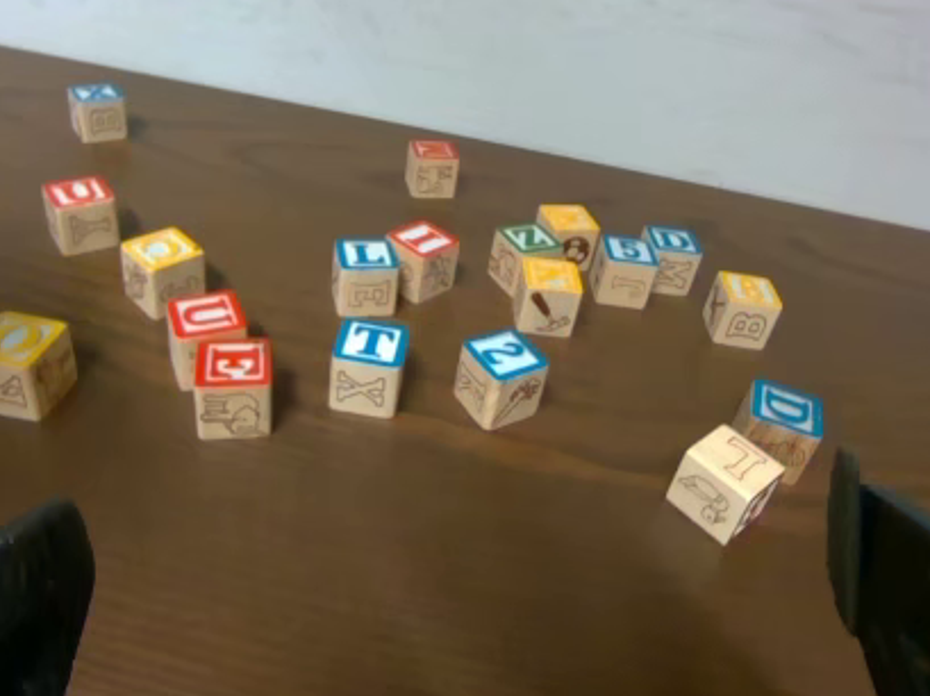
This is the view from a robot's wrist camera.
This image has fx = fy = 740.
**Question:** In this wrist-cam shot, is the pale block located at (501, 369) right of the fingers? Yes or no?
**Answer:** yes

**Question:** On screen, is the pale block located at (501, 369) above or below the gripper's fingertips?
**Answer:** above

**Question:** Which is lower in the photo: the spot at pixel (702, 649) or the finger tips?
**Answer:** the spot at pixel (702, 649)

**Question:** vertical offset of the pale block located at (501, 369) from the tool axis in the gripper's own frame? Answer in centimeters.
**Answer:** 9.0 centimeters down

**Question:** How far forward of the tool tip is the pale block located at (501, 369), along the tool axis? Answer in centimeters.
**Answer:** roughly 20.5 centimeters

